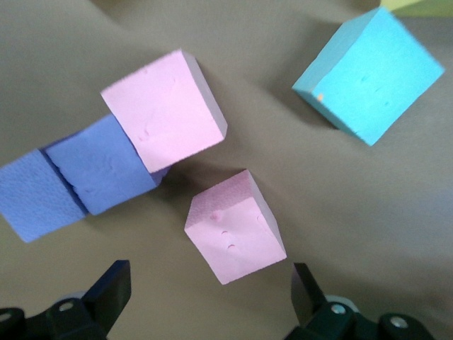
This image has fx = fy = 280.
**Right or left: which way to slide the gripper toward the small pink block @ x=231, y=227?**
right

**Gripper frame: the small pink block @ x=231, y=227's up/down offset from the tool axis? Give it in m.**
up: 0.017

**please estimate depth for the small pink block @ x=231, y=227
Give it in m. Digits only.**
0.210

